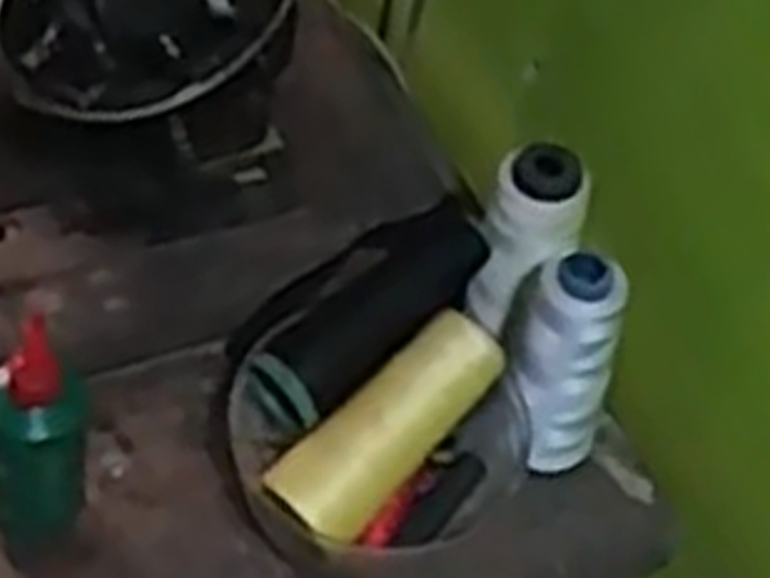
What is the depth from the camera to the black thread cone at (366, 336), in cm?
76.8
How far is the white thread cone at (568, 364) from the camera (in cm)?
77.6
